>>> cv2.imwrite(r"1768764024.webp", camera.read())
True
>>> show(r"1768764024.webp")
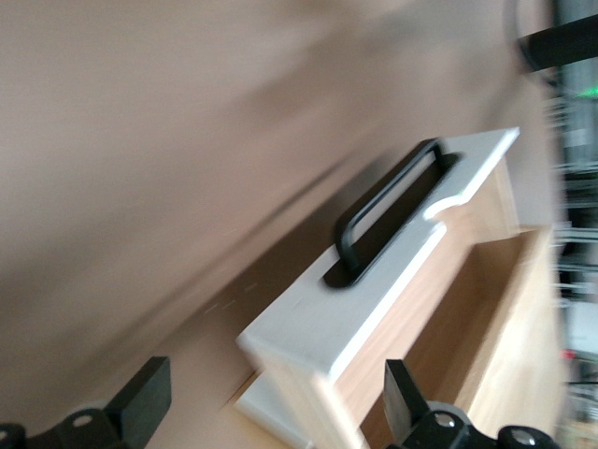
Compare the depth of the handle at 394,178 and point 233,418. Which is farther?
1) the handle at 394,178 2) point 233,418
2
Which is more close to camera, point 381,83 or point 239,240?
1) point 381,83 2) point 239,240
2
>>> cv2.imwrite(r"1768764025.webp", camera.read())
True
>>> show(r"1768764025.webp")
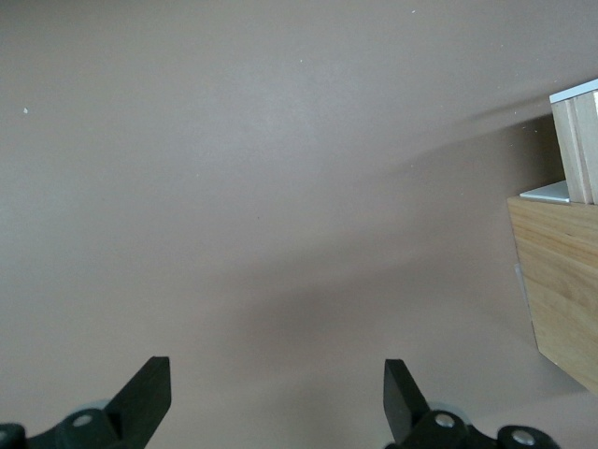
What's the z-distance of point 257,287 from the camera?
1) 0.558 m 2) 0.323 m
1
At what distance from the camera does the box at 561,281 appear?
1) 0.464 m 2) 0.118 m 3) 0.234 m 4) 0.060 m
1
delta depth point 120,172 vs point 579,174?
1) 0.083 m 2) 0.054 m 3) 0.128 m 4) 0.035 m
3
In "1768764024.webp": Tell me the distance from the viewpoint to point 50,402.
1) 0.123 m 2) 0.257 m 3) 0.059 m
2
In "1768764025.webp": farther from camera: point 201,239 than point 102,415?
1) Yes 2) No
1
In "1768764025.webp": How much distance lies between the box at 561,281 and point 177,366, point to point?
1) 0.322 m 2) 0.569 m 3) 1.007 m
2
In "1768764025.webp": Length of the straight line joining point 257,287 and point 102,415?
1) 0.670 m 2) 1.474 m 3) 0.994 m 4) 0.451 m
4
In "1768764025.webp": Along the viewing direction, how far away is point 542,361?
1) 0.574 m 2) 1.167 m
1
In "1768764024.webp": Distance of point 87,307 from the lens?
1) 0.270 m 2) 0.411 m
1
